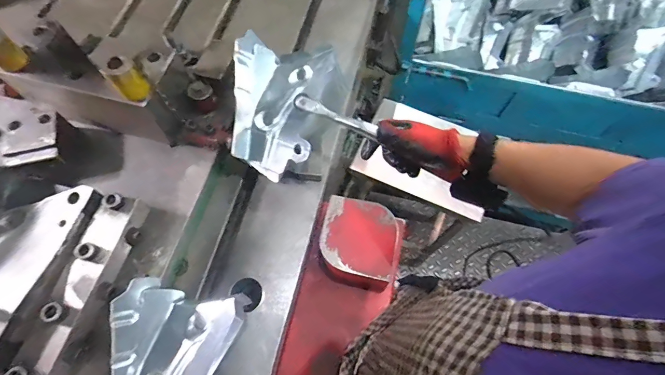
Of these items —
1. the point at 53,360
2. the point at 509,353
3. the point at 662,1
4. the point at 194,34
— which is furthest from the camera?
the point at 662,1

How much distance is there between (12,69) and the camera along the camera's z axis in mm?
514

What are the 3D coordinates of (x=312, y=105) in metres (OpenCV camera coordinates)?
(-0.030, -0.119, 0.527)

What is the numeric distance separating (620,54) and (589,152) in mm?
1141

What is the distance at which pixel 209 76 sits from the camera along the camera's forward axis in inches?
23.18

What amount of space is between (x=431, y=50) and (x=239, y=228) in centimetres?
88.3

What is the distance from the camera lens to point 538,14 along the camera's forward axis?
1.138m

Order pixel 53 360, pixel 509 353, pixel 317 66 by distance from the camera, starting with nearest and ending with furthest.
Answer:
pixel 509 353
pixel 53 360
pixel 317 66

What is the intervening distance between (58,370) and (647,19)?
1.701m

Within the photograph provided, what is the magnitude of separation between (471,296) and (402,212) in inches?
43.78

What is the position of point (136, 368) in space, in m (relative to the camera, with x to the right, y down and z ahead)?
(-0.250, 0.231, 0.463)

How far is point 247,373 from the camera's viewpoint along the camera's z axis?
0.502 m

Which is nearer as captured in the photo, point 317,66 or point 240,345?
point 240,345

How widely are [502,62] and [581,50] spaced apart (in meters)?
0.314

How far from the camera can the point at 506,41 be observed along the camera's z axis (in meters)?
1.188

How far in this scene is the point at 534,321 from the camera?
0.216 metres

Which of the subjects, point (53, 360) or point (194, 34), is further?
point (194, 34)

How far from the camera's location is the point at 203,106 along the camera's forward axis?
25.11 inches

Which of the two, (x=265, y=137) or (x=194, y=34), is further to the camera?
(x=194, y=34)

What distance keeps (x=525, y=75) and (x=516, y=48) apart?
6.31 inches

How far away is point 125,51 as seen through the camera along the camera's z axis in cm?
64.5

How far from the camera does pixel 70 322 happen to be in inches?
17.68

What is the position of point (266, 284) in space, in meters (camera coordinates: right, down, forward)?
(-0.101, 0.148, 0.554)
